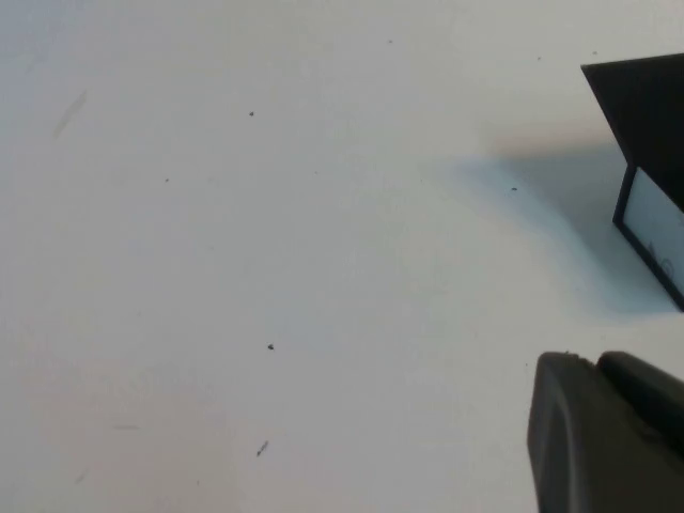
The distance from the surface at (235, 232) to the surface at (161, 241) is 4.5 centimetres.
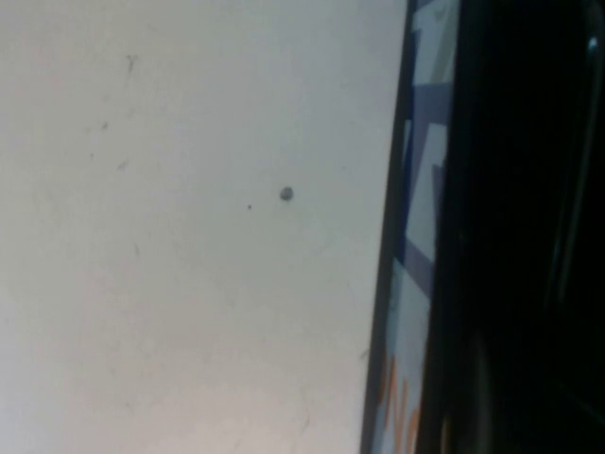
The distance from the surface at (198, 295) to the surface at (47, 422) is 5.3 centimetres.
